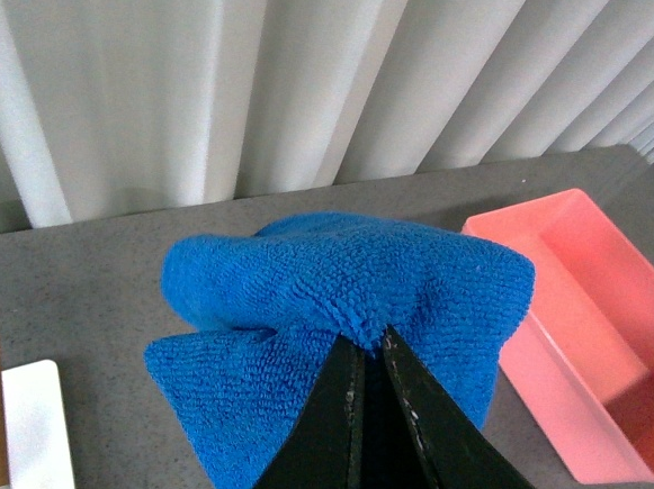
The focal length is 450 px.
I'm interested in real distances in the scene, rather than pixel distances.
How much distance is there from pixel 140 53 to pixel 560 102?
2.278ft

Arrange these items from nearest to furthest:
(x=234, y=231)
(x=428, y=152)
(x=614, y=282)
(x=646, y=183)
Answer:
(x=234, y=231) → (x=614, y=282) → (x=428, y=152) → (x=646, y=183)

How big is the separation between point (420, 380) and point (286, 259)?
52 mm

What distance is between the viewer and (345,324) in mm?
96

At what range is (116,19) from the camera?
0.39m

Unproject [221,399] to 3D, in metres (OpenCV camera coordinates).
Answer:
(-0.028, 0.041, 0.118)

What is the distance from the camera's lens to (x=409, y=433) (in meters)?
0.07

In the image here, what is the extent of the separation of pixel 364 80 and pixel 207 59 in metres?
0.19

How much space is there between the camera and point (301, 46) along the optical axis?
1.582ft

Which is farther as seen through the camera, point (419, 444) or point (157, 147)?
point (157, 147)

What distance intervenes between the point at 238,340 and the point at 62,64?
369 millimetres

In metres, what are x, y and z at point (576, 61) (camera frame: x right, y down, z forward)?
(0.397, -0.291, 0.714)

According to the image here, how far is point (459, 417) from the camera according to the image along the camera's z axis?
70 mm

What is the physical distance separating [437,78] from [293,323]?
561 millimetres

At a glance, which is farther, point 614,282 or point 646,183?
point 646,183

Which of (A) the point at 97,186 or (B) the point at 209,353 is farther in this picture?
(A) the point at 97,186

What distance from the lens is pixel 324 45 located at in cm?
47.6

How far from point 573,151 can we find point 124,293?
3.065 ft

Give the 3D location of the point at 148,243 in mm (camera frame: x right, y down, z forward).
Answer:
(-217, -1, 541)

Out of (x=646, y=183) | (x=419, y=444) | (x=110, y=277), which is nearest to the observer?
(x=419, y=444)

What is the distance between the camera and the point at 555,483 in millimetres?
501

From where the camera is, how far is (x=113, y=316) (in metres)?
0.47

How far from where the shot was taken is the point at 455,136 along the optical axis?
758 mm
